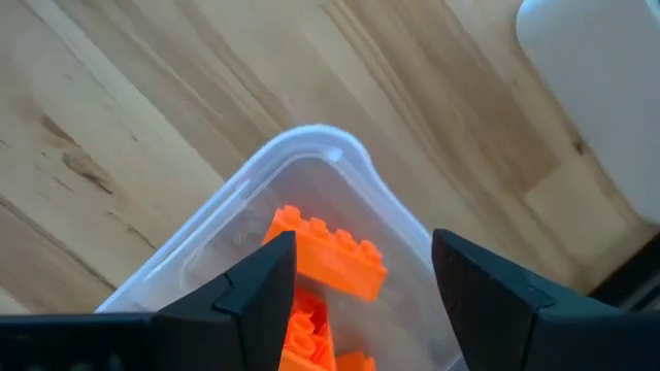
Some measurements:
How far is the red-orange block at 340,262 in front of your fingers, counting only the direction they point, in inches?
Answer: 2.1 inches from the fingertips.
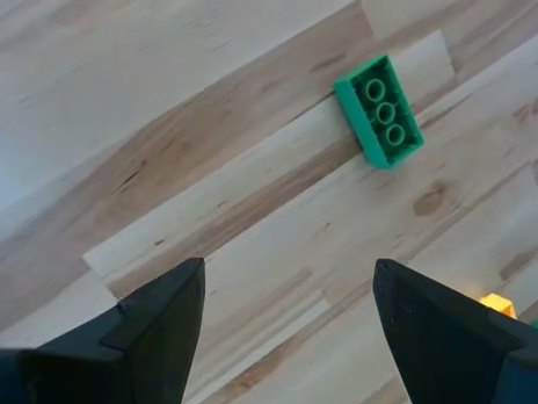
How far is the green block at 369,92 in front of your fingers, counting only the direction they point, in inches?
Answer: 6.1 inches from the fingertips.
